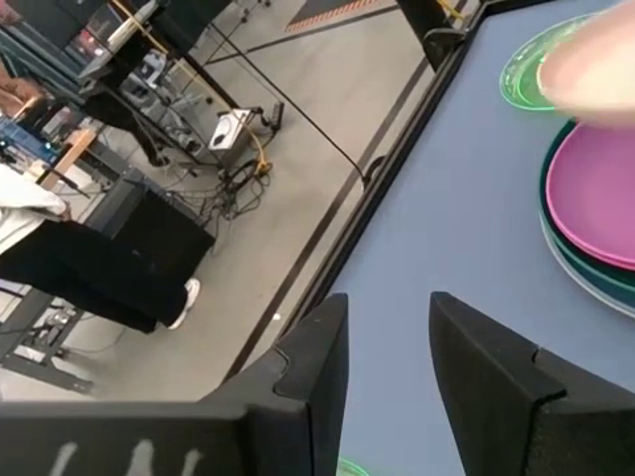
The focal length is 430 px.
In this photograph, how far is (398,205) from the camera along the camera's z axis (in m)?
0.53

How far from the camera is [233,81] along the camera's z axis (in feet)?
13.31

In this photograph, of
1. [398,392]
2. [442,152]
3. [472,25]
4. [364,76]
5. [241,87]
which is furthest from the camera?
[241,87]

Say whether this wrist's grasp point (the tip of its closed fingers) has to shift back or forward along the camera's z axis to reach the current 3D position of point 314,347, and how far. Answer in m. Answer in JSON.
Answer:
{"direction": "back", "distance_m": 0.035}

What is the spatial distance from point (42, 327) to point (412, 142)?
2865mm

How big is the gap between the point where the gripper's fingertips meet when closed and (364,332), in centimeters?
35.1

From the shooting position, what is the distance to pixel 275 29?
4314 mm

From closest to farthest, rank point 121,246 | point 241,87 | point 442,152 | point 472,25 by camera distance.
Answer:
point 442,152, point 472,25, point 121,246, point 241,87

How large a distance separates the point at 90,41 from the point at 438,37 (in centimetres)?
240.8

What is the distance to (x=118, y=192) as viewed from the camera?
7.670 ft

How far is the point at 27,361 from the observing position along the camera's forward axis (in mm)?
2426

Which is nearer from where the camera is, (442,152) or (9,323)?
(442,152)

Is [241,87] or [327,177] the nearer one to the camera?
[327,177]

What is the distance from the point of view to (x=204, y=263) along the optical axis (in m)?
2.60

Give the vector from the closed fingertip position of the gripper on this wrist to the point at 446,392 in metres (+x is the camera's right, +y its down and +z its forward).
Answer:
(0.010, 0.013, -0.018)

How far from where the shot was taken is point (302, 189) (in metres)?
2.42

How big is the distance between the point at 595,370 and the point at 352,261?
0.937 feet

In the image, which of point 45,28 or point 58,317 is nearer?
point 45,28

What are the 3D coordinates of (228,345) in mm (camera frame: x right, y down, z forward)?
(-410, 499, 2009)

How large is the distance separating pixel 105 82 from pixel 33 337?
1565 mm

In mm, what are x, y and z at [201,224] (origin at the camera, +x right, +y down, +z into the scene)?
(-716, -86, 2727)

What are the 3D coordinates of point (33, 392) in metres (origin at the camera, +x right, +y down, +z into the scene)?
(-1.713, 0.934, 2.682)

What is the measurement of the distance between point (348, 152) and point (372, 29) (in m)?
1.28

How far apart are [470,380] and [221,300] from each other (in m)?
2.27

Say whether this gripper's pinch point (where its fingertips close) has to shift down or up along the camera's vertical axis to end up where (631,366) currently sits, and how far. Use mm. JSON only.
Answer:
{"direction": "down", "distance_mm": 70}

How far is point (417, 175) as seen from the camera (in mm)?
537

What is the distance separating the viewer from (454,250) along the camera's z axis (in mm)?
435
